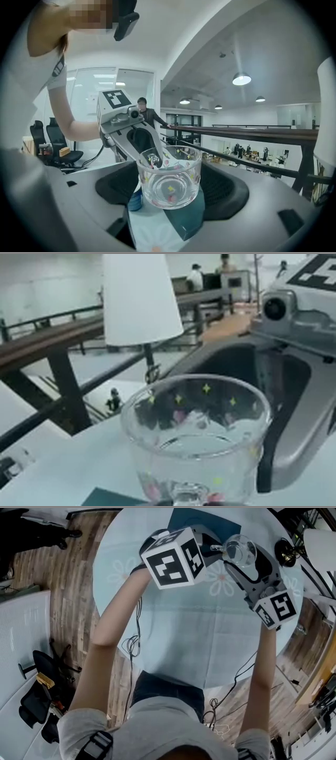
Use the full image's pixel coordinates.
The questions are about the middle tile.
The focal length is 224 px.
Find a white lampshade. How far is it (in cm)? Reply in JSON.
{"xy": [141, 294], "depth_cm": 36.3}
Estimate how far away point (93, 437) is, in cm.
50.5
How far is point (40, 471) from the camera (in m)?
0.409
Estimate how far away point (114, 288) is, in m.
0.355
